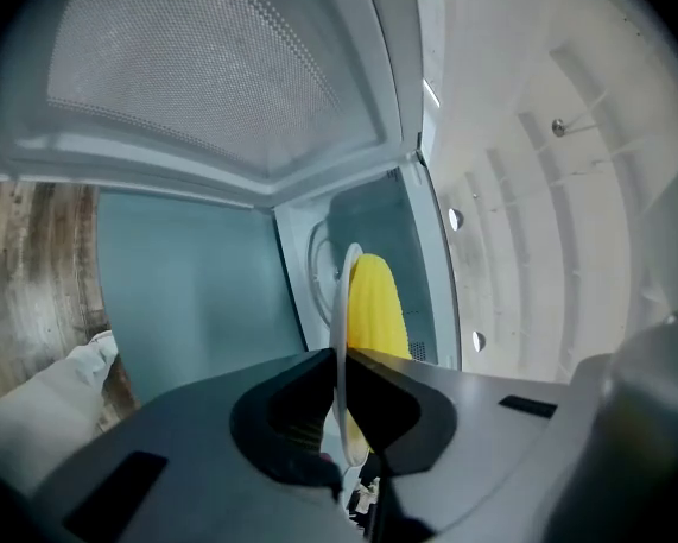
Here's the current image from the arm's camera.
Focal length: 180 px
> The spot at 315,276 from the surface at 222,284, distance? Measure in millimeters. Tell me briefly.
About 147 millimetres.
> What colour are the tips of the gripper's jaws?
The tips of the gripper's jaws are black.
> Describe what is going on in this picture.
A gripper is holding a pale, thin dish with a yellow, corn-like item on it in front of an open microwave. The view is turned on its side, with the microwave door at the top and a wood-look floor at the left.
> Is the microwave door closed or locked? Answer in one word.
Neither
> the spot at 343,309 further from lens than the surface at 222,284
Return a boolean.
false
